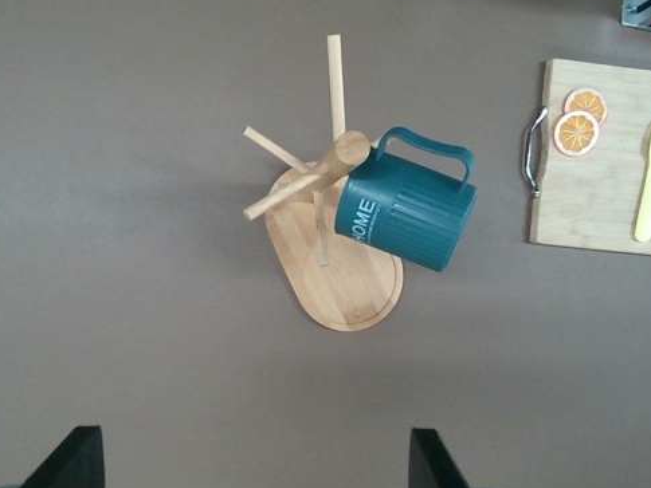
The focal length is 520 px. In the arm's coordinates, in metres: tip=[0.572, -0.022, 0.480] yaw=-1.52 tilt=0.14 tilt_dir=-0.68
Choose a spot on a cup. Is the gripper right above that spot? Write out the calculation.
Cup: at (406, 213)
Where the gripper would land: (245, 319)
Gap right in the picture: about 0.124 m
Gap up in the picture: about 0.103 m
Picture right, in the arm's axes = (cos(yaw), sin(yaw)) = (cos(-1.52), sin(-1.52)) = (0.051, -0.999)
Picture up, in the arm's axes = (-sin(yaw), cos(yaw)) = (0.999, 0.051)
Move = gap right * picture right + gap up * picture up = 0.124 * (0.051, -0.999) + 0.103 * (0.999, 0.051) = (0.109, -0.119) m
Goal = tip + move = (0.572, -0.022) + (0.109, -0.119) = (0.681, -0.141) m
Length of the move = sqrt(0.109^2 + (-0.119)^2) = 0.161 m
Lined up (within 0.02 m)? 0.161 >= 0.02, so no
